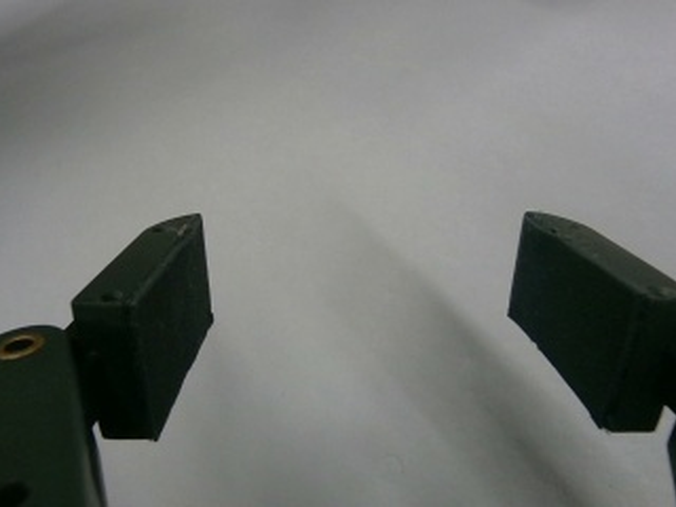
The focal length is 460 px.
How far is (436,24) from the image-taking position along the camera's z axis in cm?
19.9

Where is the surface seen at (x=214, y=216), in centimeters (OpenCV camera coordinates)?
(-4.8, -1.4, 17.8)

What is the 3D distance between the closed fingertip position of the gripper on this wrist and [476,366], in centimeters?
4.5

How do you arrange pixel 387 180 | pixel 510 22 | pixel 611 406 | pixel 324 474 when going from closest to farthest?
1. pixel 611 406
2. pixel 324 474
3. pixel 387 180
4. pixel 510 22

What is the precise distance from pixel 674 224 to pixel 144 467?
17.5cm

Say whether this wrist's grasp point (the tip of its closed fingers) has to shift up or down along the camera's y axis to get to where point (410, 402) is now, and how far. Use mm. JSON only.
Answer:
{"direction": "down", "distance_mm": 35}

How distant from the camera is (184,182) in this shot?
18.9cm

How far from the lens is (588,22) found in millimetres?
181

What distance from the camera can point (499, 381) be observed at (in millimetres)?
127

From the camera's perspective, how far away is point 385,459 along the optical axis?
12.4cm

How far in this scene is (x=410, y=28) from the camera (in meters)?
0.201

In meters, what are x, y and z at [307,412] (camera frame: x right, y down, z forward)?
(-0.009, 0.047, 0.135)

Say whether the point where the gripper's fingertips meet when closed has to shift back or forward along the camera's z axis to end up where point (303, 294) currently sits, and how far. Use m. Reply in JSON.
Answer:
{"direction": "forward", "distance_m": 0.041}

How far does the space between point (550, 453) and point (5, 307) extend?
200 mm

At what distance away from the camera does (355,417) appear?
5.16 inches

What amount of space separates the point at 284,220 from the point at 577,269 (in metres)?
0.109

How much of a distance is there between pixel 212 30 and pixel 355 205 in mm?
140

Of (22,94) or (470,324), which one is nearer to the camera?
(470,324)

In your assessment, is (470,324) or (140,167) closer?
(470,324)

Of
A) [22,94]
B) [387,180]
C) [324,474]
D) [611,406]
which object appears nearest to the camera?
[611,406]

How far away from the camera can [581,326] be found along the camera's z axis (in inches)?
3.16

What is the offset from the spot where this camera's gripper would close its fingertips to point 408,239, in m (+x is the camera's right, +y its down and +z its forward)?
(0.017, -0.011, 0.041)

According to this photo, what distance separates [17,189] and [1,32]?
0.487 ft

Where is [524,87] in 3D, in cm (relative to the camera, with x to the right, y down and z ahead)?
(7.0, -6.2, 17.3)

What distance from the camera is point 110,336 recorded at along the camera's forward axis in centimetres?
7.1
